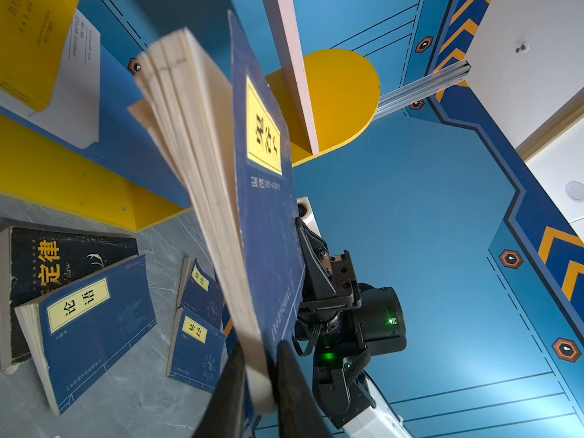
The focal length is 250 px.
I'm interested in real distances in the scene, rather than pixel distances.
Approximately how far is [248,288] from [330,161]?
0.833 m

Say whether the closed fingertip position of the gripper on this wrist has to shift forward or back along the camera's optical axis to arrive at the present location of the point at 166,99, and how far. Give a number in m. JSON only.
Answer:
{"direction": "back", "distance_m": 0.033}

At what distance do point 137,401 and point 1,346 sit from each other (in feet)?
0.709

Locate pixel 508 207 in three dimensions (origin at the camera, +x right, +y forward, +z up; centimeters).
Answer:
(56.6, 72.8, 2.9)

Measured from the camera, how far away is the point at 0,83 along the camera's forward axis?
0.163 m

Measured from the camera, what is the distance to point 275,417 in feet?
2.288

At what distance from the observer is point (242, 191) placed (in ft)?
0.255

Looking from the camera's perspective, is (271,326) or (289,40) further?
(289,40)

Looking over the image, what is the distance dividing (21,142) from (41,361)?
27.9 cm

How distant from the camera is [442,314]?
0.689 metres

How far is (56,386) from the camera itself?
0.848ft

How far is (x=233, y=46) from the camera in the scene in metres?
0.083

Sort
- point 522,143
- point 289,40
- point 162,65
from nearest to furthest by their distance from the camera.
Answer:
1. point 162,65
2. point 289,40
3. point 522,143

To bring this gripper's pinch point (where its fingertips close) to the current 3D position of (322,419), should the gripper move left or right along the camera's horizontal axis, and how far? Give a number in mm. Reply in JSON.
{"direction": "right", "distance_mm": 20}

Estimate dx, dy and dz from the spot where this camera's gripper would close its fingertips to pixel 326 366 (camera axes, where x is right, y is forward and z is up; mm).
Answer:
(53, 219, -121)

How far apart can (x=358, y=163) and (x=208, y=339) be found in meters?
0.670

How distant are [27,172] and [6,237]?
0.334 feet

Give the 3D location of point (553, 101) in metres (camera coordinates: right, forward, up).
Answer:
(1.678, 1.817, 0.715)

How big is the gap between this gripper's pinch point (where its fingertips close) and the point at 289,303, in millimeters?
37

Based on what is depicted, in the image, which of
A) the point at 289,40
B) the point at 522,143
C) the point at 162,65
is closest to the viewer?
the point at 162,65

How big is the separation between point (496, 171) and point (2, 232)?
1.048 meters

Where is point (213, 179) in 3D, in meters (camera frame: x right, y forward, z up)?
(-0.022, 0.066, 0.010)

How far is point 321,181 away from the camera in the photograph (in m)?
0.853

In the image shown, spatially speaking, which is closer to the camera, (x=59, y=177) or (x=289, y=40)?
(x=289, y=40)

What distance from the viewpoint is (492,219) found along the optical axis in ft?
2.388

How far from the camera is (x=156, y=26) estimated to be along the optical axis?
17.60 inches
